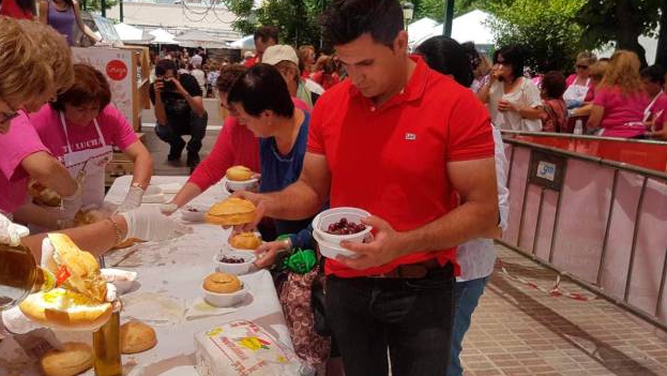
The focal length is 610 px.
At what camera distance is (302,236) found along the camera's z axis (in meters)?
2.97

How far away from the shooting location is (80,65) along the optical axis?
3413mm

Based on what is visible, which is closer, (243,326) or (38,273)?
(38,273)

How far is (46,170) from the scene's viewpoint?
257cm

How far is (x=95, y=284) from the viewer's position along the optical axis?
1468 mm

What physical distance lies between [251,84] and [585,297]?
3.70 metres

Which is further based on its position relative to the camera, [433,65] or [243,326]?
[433,65]

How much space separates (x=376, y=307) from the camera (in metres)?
2.18

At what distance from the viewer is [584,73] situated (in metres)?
8.54

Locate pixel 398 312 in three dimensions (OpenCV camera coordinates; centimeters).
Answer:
(23, 45, 216)

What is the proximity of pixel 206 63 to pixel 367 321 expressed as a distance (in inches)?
1384

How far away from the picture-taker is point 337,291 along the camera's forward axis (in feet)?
7.54

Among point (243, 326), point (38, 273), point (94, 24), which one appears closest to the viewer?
point (38, 273)

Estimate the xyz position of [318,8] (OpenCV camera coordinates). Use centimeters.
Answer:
(-73, -872, 2962)

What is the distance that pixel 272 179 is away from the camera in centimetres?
340

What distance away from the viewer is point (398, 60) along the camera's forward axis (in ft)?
6.94

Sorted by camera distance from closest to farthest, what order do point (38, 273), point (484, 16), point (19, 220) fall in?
point (38, 273) < point (19, 220) < point (484, 16)

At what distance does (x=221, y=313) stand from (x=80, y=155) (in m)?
1.72

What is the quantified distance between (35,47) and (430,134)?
48.7 inches

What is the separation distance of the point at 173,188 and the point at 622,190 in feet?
10.3

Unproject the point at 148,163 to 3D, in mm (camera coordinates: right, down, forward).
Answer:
(-1195, -158, 3906)

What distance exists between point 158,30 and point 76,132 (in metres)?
34.2

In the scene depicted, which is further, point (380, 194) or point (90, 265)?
point (380, 194)
